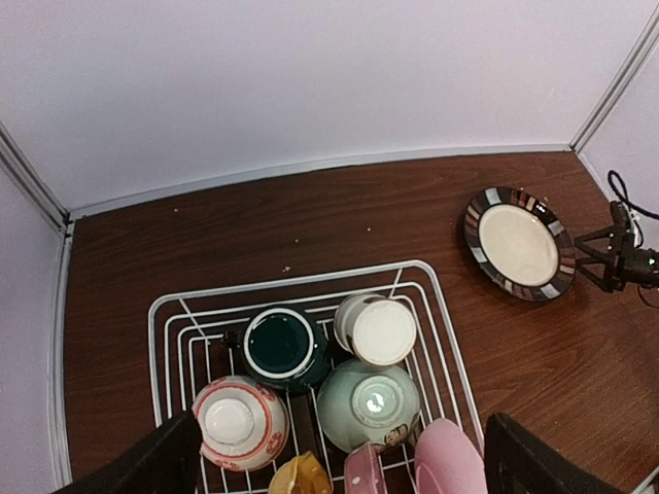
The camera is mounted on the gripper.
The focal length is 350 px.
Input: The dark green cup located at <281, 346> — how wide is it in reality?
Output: 8.4 cm
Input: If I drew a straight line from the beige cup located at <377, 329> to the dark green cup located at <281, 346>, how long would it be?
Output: 9.3 cm
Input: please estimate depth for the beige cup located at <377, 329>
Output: 32.5 cm
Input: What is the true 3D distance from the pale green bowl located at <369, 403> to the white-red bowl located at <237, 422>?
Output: 13.1 cm
